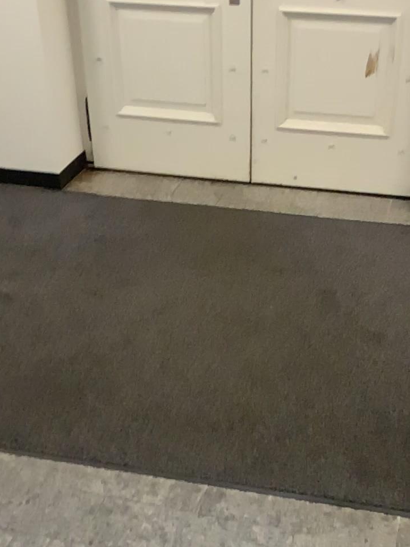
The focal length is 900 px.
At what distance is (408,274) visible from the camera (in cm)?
397

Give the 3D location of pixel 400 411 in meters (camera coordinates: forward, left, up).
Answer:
(3.13, -0.69, -0.48)

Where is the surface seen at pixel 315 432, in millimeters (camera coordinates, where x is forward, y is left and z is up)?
(3049, -375, -542)

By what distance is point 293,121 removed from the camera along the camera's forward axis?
4.57 metres

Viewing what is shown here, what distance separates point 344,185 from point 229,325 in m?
1.35

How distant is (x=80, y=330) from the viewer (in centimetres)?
364

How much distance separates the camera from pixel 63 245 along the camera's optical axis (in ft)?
14.1

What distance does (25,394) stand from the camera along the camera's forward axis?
3.27 metres

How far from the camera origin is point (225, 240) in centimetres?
432

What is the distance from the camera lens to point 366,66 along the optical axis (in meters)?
4.35

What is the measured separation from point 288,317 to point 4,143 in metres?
1.95

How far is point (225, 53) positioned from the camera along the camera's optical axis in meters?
4.52

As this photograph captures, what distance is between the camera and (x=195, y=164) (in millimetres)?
4822

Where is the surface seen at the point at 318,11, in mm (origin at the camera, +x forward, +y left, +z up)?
(4288, -534, 1221)

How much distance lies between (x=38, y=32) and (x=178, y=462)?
8.03ft
